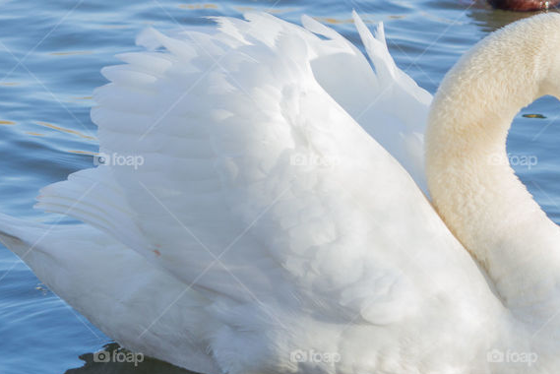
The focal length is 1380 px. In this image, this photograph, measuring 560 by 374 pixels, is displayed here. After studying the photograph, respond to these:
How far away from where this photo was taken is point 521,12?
37.8 ft

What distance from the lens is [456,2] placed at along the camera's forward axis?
37.0 ft

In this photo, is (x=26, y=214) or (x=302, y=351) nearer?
(x=302, y=351)

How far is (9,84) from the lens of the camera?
9.30 m

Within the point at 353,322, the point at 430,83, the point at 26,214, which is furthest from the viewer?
the point at 430,83

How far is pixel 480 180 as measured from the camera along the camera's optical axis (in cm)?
556

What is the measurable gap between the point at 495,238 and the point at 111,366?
1859 millimetres

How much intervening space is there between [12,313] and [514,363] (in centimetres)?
249

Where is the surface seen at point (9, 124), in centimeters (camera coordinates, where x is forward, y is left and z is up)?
(866, 169, 39)

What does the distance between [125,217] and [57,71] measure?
154 inches

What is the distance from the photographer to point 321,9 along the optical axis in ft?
34.7

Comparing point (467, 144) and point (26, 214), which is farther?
point (26, 214)

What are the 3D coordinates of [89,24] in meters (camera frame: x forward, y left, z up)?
(10.38, 1.43, 1.22)

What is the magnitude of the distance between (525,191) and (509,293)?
1.48 feet

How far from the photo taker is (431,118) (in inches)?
217

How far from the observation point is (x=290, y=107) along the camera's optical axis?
5.31m

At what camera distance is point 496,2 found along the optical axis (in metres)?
11.4

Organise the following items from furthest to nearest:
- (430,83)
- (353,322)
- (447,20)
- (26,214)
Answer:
(447,20) > (430,83) > (26,214) > (353,322)

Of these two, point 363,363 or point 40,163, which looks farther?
point 40,163

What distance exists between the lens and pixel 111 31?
33.5 feet

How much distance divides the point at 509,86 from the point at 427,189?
66cm

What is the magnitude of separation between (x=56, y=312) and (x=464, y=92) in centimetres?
240

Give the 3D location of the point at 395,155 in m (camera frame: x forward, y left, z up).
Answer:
(5.95, -0.50, 0.14)
